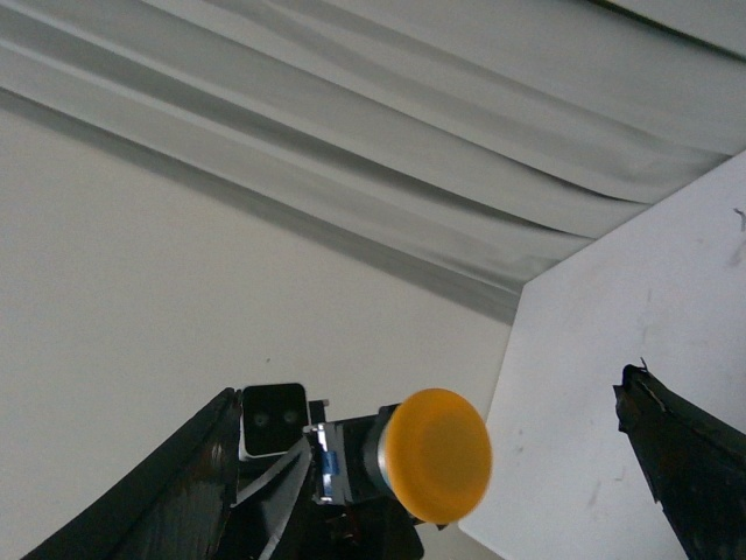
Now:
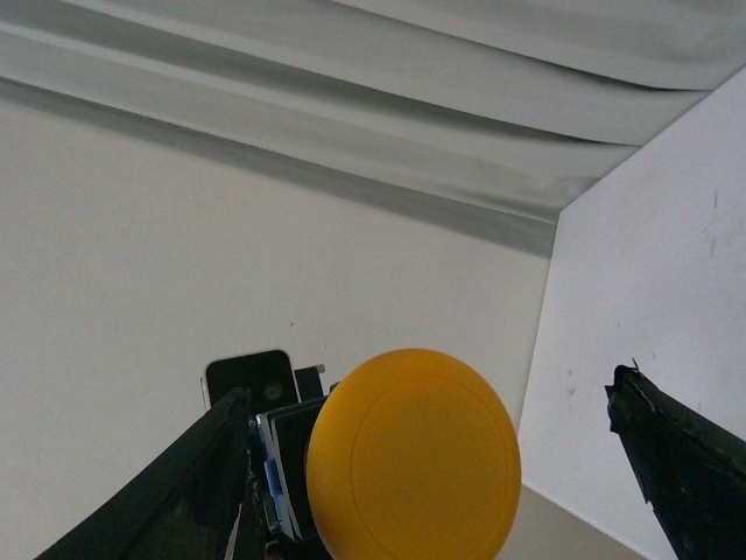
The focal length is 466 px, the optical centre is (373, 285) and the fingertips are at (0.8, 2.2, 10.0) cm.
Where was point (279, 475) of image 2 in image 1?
[338, 462]
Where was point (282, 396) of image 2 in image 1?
[297, 420]
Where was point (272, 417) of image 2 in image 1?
[338, 423]
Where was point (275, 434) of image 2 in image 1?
[341, 434]
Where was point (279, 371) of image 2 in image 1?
[296, 401]
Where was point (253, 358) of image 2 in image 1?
[276, 388]
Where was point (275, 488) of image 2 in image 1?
[334, 470]
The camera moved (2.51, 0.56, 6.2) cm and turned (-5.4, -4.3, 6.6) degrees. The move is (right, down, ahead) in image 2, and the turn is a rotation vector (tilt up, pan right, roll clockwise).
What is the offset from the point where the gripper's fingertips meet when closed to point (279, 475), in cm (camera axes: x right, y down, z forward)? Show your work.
In image 1: (338, 462)
Lens distortion: small
Without the rotation = (338, 462) rotated by (5.4, 4.3, -6.6) degrees = (391, 414)
Shift in x = 391 - 279 = 112 px
Pixels from centre = 391 - 373 = 18 px
Depth = (focal length · move right - pixels from centre · move ahead) / shift = (466 · 2.51 - 18 · 6.2) / 112 = (1169.66 - 111.6) / 112 = 1058.06 / 112 = 9.4 cm
Right of the camera = (x - centre x) · depth / focal length = (279 - 373) · 9.4 / 466 = -1.9 cm
Down from the camera = (y - centre y) · depth / focal length = (475 - 285) · 9.4 / 466 = 3.8 cm
From the fingertips = (right, down, depth) - fingertips = (-1.9, 3.8, 9.4) - (0.8, 2.2, 10.0) = (-2.7, 1.6, -0.6) cm
Between the fingers? maybe
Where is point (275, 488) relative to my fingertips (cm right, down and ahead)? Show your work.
In image 1: (334, 470)
Lens distortion: small
Without the rotation = (334, 470) rotated by (5.4, 4.3, -6.6) degrees = (388, 422)
Shift in x = 388 - 275 = 113 px
Pixels from centre = 388 - 373 = 15 px
Depth = (focal length · move right - pixels from centre · move ahead) / shift = (466 · 2.51 - 15 · 6.2) / 113 = (1169.66 - 93) / 113 = 1076.66 / 113 = 9.5 cm
Right of the camera = (x - centre x) · depth / focal length = (275 - 373) · 9.5 / 466 = -2.0 cm
Down from the camera = (y - centre y) · depth / focal length = (488 - 285) · 9.5 / 466 = 4.1 cm
From the fingertips = (right, down, depth) - fingertips = (-2.0, 4.1, 9.5) - (0.8, 2.2, 10.0) = (-2.8, 1.9, -0.5) cm
Between the fingers? maybe
